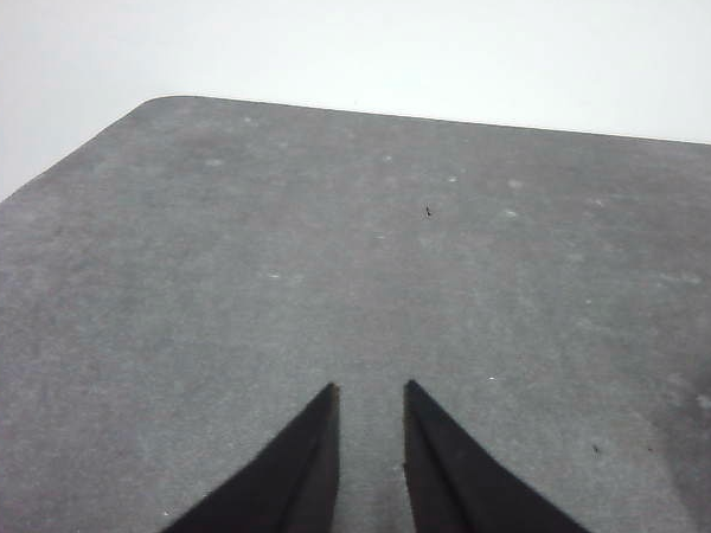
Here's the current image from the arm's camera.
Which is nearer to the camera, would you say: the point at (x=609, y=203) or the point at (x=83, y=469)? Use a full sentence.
The point at (x=609, y=203) and the point at (x=83, y=469) differ in depth, and the closer of them is the point at (x=83, y=469).

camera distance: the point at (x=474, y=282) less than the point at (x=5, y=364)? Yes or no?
No.

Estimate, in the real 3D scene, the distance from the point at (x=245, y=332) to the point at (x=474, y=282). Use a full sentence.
In the real scene, the point at (x=245, y=332) and the point at (x=474, y=282) are separated by 16.6 cm, point to point.

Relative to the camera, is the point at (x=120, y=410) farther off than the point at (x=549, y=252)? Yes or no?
No.

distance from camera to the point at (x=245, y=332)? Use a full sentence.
The point at (x=245, y=332) appears at a camera distance of 32.2 cm.

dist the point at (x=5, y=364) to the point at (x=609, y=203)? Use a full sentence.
The estimated distance from the point at (x=609, y=203) to the point at (x=5, y=364) is 50.5 cm.

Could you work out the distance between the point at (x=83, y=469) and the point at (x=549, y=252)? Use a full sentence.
The vector from the point at (x=83, y=469) to the point at (x=549, y=252) has a length of 34.9 cm.

